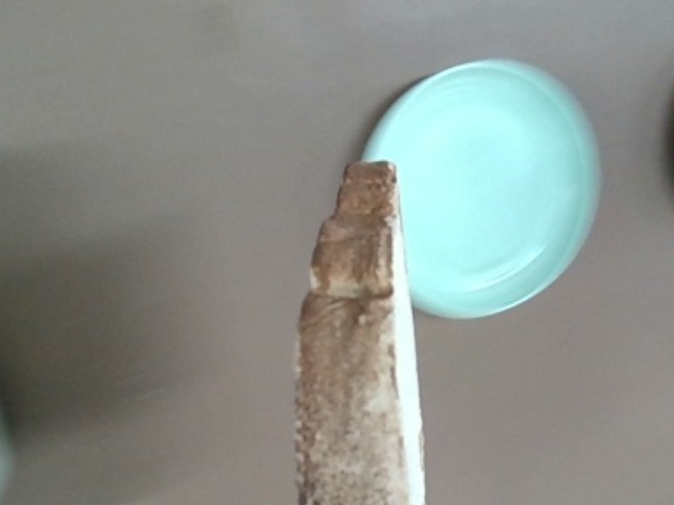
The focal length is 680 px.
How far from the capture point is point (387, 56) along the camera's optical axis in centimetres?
51.8

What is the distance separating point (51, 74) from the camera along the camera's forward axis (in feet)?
1.547

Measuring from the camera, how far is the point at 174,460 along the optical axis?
0.540 m

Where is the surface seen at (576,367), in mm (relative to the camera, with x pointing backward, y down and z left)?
(-614, 108, -226)

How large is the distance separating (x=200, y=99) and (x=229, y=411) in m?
0.236

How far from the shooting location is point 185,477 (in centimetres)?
54.5

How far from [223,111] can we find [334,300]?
392 millimetres

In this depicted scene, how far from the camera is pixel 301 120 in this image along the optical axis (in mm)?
513

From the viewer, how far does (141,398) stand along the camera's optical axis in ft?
1.722

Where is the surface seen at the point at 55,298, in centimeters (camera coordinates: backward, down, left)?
(-49.7, 3.4, 19.4)

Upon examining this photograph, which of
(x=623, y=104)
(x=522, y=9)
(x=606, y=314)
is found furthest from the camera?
(x=606, y=314)

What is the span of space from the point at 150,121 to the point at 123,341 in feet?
0.518

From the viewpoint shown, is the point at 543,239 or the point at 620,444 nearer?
the point at 543,239

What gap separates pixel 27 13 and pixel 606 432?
1.933 ft

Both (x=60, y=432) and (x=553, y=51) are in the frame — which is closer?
(x=60, y=432)

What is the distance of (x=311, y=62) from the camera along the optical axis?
50.7cm

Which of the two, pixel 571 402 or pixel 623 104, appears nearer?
pixel 623 104

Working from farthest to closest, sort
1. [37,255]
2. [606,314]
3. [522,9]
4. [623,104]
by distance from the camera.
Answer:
1. [606,314]
2. [623,104]
3. [522,9]
4. [37,255]

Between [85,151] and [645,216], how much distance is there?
464 mm

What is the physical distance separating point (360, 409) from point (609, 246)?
0.543m

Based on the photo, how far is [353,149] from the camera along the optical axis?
0.526 meters

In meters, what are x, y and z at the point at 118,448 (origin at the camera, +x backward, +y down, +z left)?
(-0.528, 0.150, 0.165)

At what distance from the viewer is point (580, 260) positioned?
0.593 m
